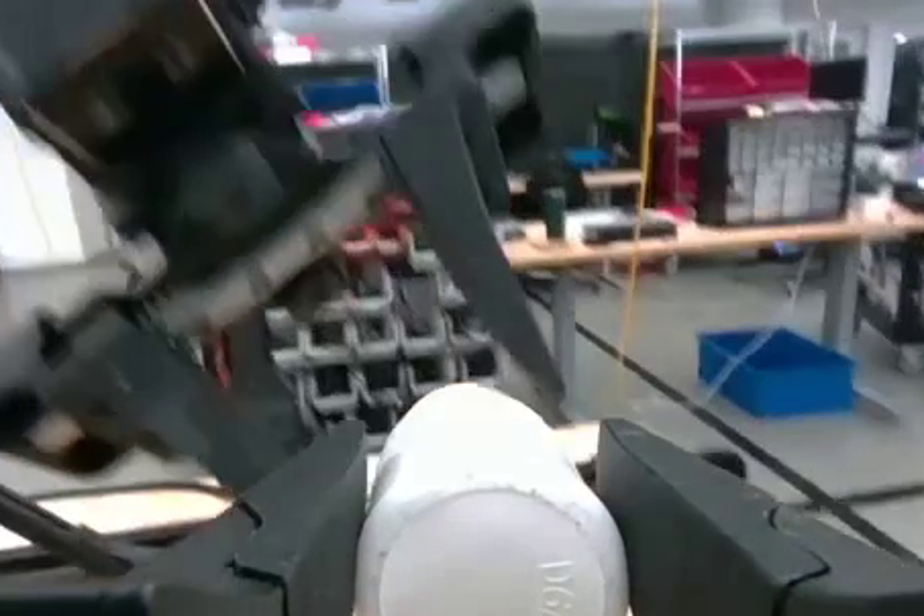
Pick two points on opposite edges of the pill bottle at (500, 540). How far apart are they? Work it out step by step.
Real span ≈ 3.5 cm
Edge pixels: (360, 540), (621, 540)
Apparent span = 621 - 360 = 261 px
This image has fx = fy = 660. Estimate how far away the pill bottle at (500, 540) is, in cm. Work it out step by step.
Distance = focal length · real span / apparent span = 660 · 3.5 / 261 = 8.9 cm
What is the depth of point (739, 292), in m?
4.30
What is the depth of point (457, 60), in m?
0.17
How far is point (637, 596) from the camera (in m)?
0.09
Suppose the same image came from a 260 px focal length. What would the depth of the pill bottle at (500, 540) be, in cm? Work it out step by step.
Distance = focal length · real span / apparent span = 260 · 3.5 / 261 = 3.5 cm
